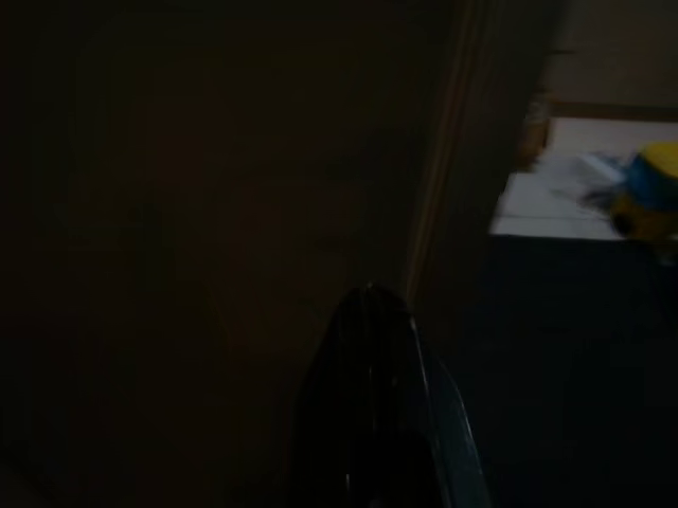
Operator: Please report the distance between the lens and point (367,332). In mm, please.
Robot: Estimated at 82 millimetres.
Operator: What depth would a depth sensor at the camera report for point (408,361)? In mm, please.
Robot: The camera is 75 millimetres from point (408,361).
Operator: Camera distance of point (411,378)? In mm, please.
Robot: 72 millimetres from the camera.
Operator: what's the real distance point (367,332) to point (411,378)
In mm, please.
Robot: Straight line: 13 millimetres.
